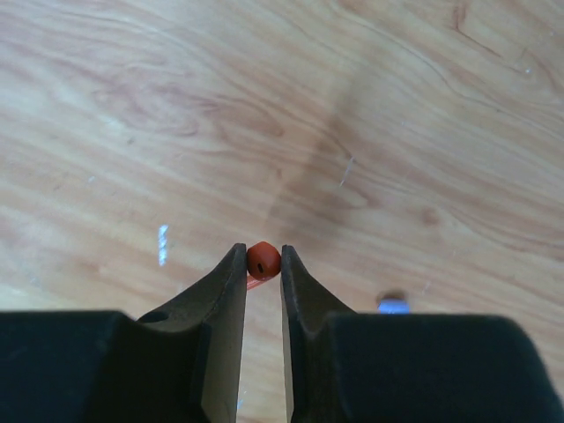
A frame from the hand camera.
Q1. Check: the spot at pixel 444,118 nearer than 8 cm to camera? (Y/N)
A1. N

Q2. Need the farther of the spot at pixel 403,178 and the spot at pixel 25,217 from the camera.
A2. The spot at pixel 25,217 is further away.

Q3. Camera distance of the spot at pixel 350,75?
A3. The depth is 13.5 cm.

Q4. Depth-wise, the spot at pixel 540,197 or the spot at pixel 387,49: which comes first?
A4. The spot at pixel 387,49 sits closer.

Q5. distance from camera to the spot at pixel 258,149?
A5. 15.3 cm or so.

